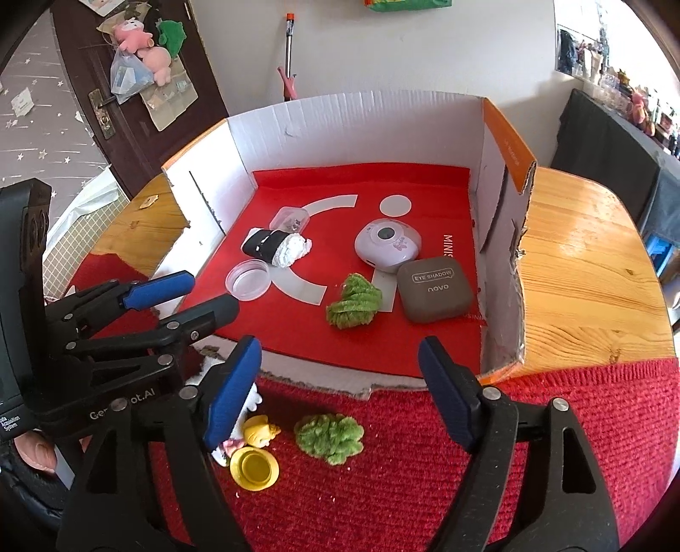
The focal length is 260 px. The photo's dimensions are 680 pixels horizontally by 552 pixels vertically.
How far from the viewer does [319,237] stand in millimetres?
248

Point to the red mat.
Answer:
[623, 432]

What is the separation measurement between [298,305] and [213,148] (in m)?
0.195

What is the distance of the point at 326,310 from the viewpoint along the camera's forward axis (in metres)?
0.184

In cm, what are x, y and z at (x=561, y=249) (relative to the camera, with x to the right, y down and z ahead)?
(22.2, -2.2, 18.9)

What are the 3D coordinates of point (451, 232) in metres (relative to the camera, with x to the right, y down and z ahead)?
(0.103, -0.035, 0.219)

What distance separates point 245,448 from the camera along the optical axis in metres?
0.129

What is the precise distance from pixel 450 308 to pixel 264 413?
13.9 cm

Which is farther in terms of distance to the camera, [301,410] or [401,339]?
[401,339]

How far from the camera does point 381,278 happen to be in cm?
20.3

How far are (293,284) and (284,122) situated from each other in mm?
175

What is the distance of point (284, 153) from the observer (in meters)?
0.276

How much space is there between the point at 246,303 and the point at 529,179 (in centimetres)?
21.7

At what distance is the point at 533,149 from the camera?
889 mm

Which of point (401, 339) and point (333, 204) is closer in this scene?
point (401, 339)

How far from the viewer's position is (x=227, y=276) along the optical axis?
0.722ft

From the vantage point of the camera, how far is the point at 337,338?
0.177m

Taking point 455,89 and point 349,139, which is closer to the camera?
point 349,139
